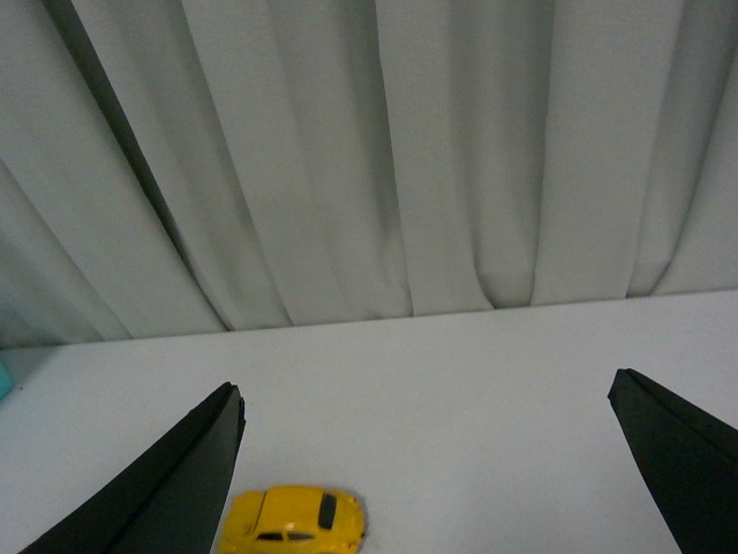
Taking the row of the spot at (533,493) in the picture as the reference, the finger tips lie above it.
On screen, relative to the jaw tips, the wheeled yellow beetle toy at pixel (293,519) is lower.
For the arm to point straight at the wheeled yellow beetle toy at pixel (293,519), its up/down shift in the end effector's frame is 22.5 centimetres down.
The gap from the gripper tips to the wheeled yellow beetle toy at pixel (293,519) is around 25.8 centimetres.
